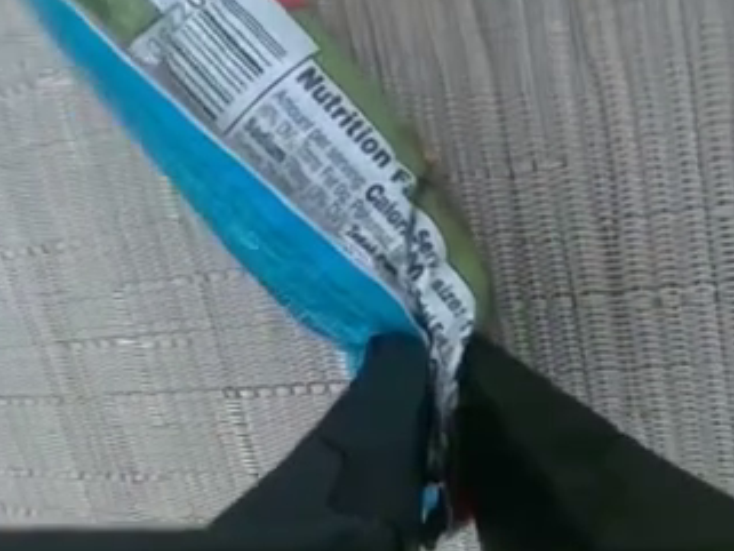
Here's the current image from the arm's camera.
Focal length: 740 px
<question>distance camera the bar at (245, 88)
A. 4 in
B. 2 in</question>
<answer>A</answer>
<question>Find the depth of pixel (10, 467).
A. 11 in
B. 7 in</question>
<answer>B</answer>
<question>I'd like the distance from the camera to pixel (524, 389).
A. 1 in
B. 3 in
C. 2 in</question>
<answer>B</answer>
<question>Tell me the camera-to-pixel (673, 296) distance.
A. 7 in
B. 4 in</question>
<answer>B</answer>
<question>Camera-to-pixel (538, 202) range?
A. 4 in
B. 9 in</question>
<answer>A</answer>
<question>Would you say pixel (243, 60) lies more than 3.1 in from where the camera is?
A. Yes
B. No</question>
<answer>A</answer>
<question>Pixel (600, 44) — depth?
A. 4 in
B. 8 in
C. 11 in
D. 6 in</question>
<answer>A</answer>
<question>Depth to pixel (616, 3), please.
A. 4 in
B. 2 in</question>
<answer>A</answer>
